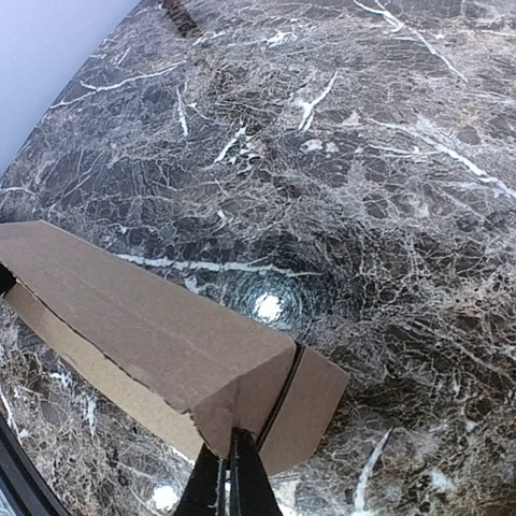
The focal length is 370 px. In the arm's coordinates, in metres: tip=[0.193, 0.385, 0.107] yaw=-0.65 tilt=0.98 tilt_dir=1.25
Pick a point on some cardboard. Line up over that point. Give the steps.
Cardboard: pixel (198, 371)
Spot straight below the gripper: (314, 435)
Offset right in the picture ≈ 0.002 m
Offset up in the picture ≈ 0.019 m
Picture right, in the arm's axes = (cos(yaw), sin(yaw)) = (cos(-0.65), sin(-0.65)) = (0.796, -0.605)
Picture up, in the arm's axes = (-sin(yaw), cos(yaw)) = (0.605, 0.796)
Move = offset right × picture right + offset up × picture up = 0.002 × (0.796, -0.605) + 0.019 × (0.605, 0.796) = (0.013, 0.014) m
Goal = tip + move = (0.193, 0.385) + (0.013, 0.014) = (0.206, 0.399) m
Distance to move = √(0.013² + 0.014²) = 0.019 m
Already lined up (within 0.02 m)? 0.019 < 0.02, so yes
